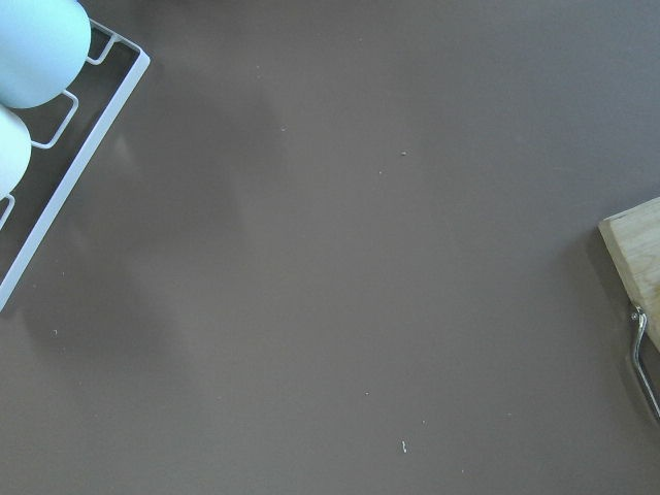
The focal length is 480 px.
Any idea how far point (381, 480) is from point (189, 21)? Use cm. Around 35.9 cm.
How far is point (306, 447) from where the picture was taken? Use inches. Estimated at 13.0 in.
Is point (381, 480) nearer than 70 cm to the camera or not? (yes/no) Yes
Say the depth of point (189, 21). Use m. Roughly 0.360 m.
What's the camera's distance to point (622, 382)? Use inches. Approximately 12.8 in.
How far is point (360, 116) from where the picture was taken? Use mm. 348 mm from the camera.
